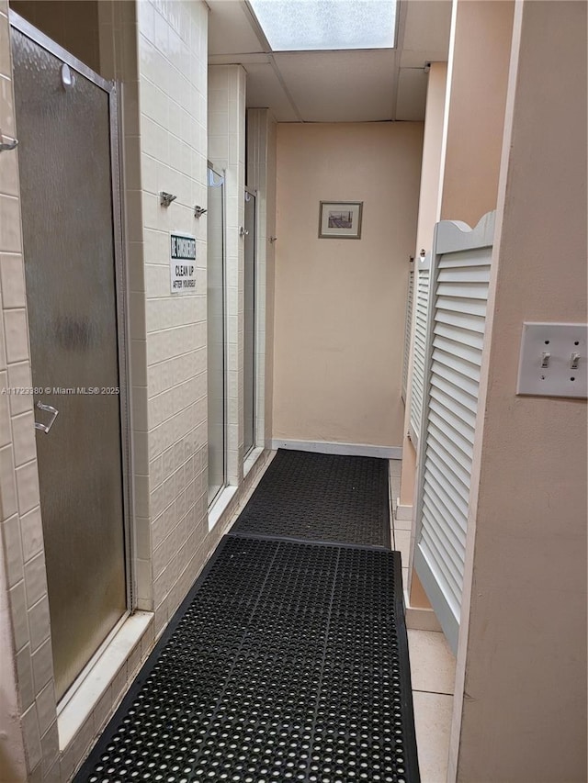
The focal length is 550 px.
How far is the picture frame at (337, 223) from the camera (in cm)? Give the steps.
Endpoints: (318, 220), (362, 220)
Physical size: about 30.9 cm
Size in the image = 362 - 318 = 44 px
Distance from the camera = focal length * physical size / size in the image = 550 * 30.9 / 44 = 386.2 cm
